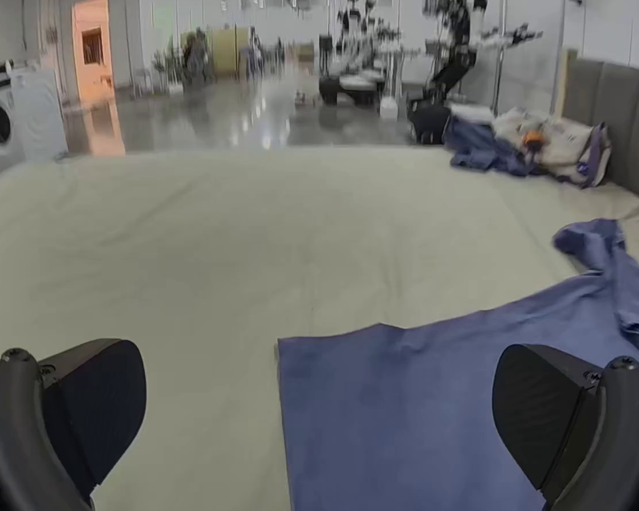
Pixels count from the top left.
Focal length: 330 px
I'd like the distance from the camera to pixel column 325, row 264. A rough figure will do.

447 mm

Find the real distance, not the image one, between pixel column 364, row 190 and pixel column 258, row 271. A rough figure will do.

319 mm

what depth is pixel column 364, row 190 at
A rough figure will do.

651 mm

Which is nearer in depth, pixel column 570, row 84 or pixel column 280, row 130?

pixel column 570, row 84

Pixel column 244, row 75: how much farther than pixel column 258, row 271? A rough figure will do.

5412 mm

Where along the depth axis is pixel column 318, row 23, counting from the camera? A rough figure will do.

5588 mm

